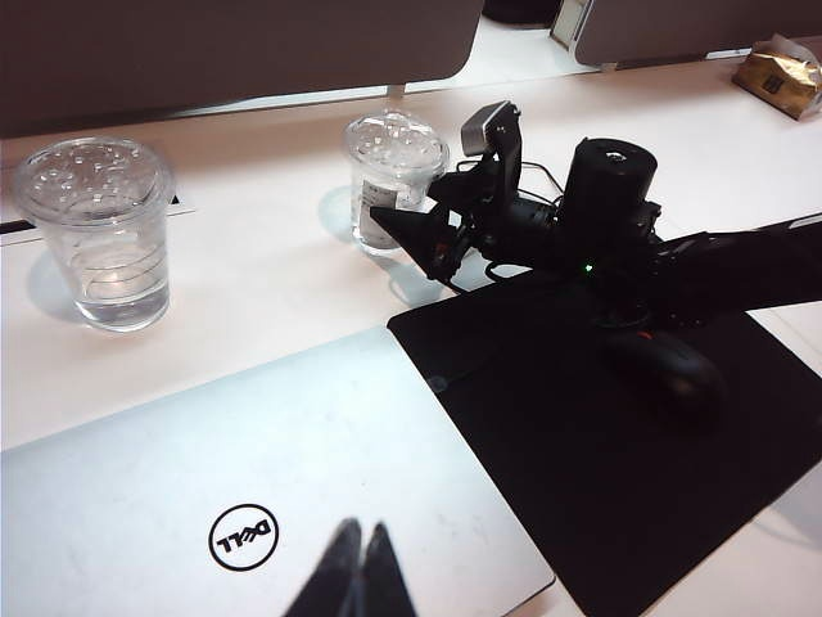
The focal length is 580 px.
(1) Let's figure out how wide the cup at (x=95, y=193) is. Report lengths in cm. Format: JSON
Solution: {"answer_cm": 8.9}
(2) how long the cup at (x=95, y=193) is, in cm? Format: JSON
Solution: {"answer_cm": 13.7}
(3) I'm about to grab the black mouse. How wide is it, in cm? Format: JSON
Solution: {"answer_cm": 6.3}
(4) Say which is more distant from the camera: the laptop at (x=201, y=500) or the black mouse. Format: JSON
Solution: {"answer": "black mouse"}
